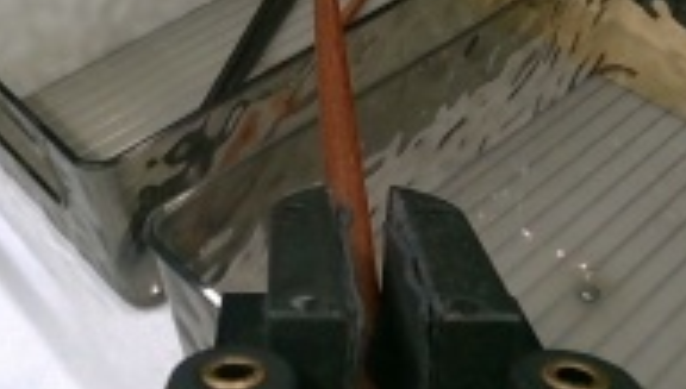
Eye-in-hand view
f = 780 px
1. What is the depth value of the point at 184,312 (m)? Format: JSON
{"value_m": 0.220}
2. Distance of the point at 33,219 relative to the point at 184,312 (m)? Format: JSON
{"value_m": 0.130}
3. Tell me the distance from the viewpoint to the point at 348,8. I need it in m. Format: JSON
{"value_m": 0.409}
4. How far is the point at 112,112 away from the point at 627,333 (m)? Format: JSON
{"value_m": 0.240}
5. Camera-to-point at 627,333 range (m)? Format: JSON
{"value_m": 0.278}
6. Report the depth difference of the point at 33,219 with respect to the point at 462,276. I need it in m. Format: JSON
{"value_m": 0.237}
